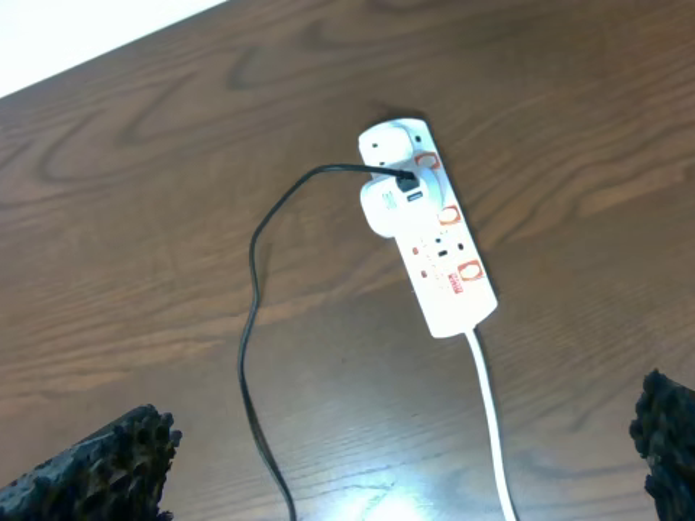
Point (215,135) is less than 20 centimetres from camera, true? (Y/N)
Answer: N
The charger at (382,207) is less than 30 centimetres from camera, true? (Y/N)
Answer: N
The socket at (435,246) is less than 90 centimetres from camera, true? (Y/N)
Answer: Y
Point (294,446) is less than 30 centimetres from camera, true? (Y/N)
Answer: N
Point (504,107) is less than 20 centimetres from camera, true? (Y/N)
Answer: N
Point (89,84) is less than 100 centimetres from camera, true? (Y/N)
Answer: Y
